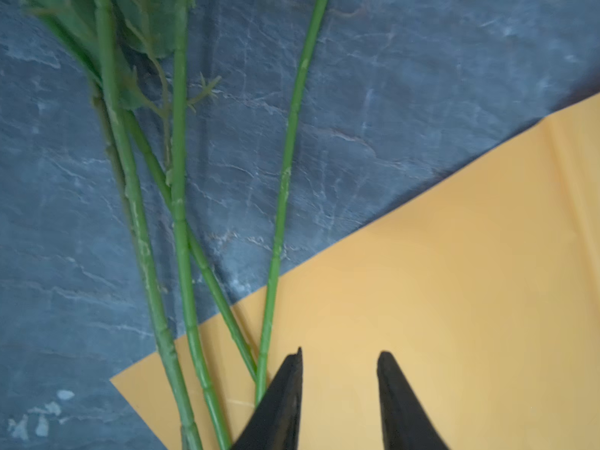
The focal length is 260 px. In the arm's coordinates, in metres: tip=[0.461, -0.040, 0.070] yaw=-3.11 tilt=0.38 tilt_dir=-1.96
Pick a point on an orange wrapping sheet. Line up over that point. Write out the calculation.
Orange wrapping sheet: pixel (520, 285)
Going straight down, the gripper lands at: (315, 305)
Offset right in the image ≈ 0.134 m
Offset up in the image ≈ 0.005 m
Image right, in the arm's axes = (cos(yaw), sin(yaw)) = (cos(-3.11), sin(-3.11)) = (-1.000, -0.032)
Image up, in the arm's axes = (-sin(yaw), cos(yaw)) = (0.032, -1.000)
Move = offset right × image right + offset up × image up = 0.134 × (-1.000, -0.032) + 0.005 × (0.032, -1.000) = (-0.134, -0.009) m
Goal = tip + move = (0.461, -0.040) + (-0.134, -0.009) = (0.327, -0.049) m
Length of the move = √((-0.134)² + (-0.009)²) = 0.134 m
Lined up before moving (within 0.02 m)? 0.134 ≥ 0.02, so no
